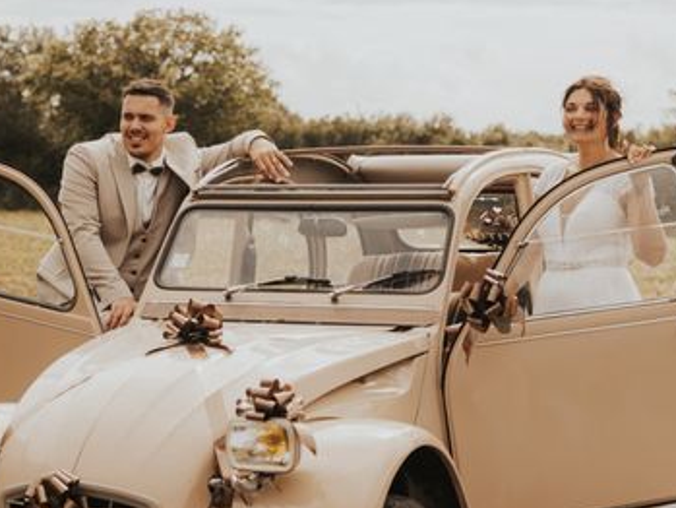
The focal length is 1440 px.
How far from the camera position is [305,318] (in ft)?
19.7

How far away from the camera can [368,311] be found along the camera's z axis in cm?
591

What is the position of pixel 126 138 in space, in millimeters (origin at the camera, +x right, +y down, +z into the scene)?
(-1052, -574, 7257)

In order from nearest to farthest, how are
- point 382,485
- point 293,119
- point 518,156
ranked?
point 382,485, point 518,156, point 293,119

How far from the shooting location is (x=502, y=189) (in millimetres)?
6907

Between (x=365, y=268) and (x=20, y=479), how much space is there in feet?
6.02

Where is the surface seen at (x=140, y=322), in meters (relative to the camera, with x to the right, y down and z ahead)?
(-0.85, 0.30, 6.27)

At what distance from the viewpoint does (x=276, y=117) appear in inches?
1993

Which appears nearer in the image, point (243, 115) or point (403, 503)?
point (403, 503)

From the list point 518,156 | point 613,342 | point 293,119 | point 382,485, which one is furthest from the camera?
point 293,119

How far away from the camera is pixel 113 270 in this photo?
6.96 m

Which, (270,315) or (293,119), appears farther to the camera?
(293,119)

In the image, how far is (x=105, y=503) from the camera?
189 inches

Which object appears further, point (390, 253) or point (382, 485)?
point (390, 253)

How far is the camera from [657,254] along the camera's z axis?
599cm

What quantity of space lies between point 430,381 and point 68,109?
47.5 meters

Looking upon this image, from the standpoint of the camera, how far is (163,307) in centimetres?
630

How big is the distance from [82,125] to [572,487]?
46547mm

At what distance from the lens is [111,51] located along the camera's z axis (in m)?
53.2

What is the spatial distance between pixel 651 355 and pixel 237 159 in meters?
2.25

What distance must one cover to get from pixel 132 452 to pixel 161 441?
102mm

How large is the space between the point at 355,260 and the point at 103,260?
1429 millimetres

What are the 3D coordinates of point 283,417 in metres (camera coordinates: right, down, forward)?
(-0.18, 0.54, 4.75)
